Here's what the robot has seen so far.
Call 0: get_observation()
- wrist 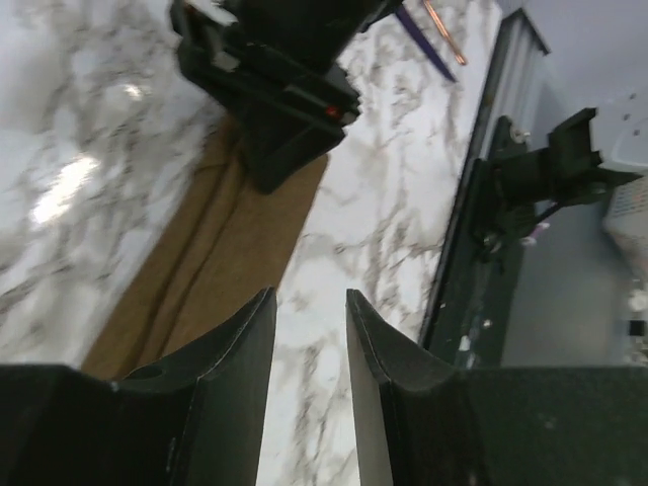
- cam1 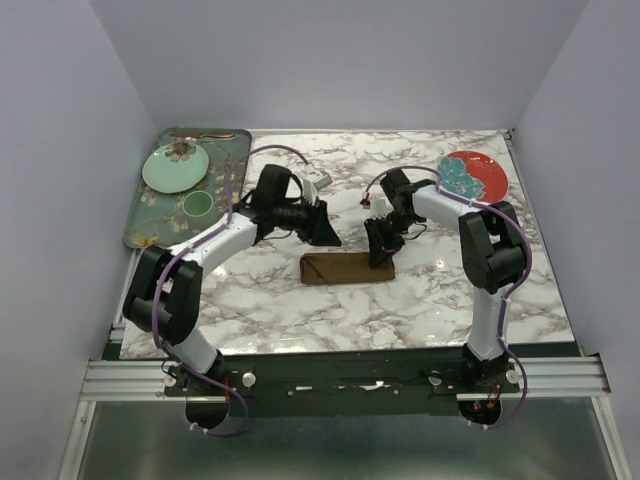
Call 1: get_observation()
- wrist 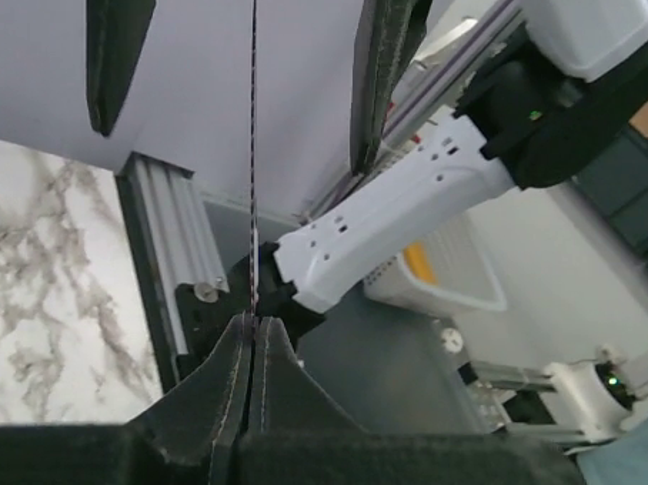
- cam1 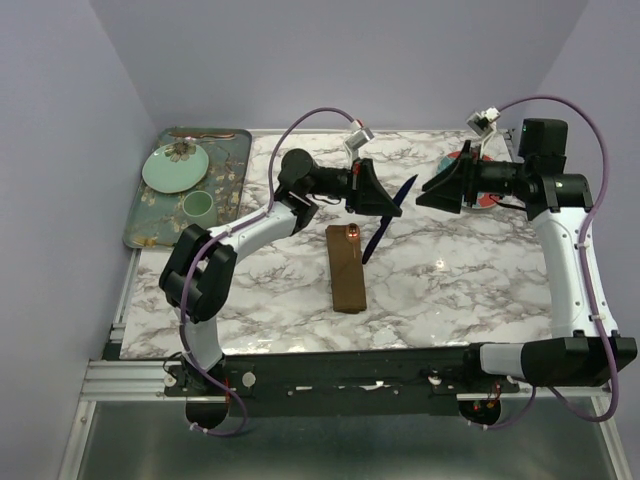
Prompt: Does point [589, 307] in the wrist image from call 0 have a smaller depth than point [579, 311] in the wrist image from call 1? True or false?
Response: True

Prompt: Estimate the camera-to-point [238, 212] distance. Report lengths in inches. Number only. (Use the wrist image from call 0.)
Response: 10.9

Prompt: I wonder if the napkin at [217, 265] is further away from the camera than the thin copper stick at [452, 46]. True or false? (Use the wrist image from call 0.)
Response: False

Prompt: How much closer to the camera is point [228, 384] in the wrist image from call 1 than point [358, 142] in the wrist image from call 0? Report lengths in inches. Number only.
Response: 10.9

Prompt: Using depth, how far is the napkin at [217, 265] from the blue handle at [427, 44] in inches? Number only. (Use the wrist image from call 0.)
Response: 14.4

